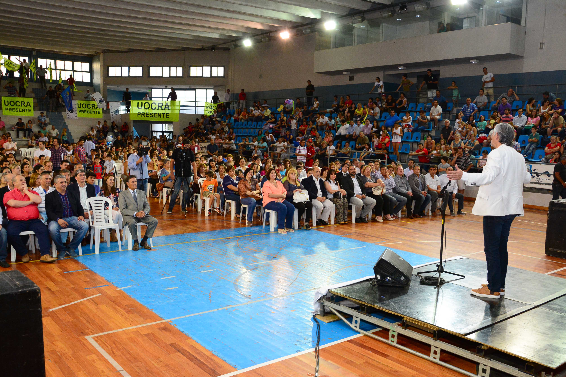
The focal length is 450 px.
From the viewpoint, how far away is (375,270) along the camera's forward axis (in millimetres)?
4684

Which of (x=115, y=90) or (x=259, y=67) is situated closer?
(x=259, y=67)

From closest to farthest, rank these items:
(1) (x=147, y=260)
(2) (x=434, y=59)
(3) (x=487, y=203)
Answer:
(3) (x=487, y=203)
(1) (x=147, y=260)
(2) (x=434, y=59)

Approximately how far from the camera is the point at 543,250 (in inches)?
313

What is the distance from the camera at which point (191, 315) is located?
4.56 meters

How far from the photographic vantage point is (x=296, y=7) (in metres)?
18.1

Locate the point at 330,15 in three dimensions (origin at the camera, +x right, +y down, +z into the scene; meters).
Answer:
(2.07, -7.57, 19.52)

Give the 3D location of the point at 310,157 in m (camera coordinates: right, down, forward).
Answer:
(1.00, -1.15, 16.48)

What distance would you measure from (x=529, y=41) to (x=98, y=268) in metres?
15.5

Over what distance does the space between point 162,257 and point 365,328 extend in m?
3.51

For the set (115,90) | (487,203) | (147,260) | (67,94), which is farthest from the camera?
(115,90)

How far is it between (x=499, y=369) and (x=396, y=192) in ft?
26.0

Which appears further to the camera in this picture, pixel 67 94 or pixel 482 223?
pixel 67 94

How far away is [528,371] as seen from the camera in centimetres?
328

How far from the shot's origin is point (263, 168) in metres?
11.2

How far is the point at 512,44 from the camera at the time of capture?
48.6 feet

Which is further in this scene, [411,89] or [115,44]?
[115,44]

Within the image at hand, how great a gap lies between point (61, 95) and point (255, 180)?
20517mm

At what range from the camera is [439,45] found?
54.3 feet

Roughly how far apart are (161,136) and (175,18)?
21.5ft

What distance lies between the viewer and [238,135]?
2252 centimetres

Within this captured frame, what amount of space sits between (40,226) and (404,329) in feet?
16.8

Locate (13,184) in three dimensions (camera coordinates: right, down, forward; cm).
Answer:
(-398, -6, 659)
